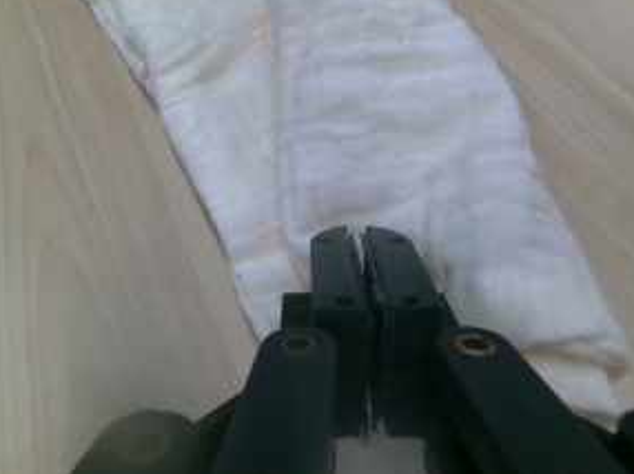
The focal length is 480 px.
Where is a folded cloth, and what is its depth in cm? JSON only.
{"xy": [377, 107], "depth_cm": 12.4}
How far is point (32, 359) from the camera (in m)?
0.13
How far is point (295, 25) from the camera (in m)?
0.15
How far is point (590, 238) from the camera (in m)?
0.11
